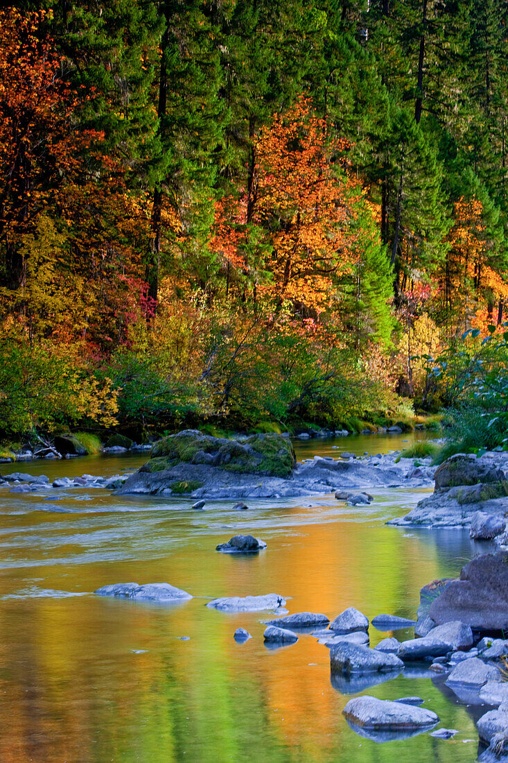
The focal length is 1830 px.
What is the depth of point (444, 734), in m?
9.83
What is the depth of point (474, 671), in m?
11.44
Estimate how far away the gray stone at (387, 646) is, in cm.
1273.4
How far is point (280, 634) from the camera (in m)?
13.73
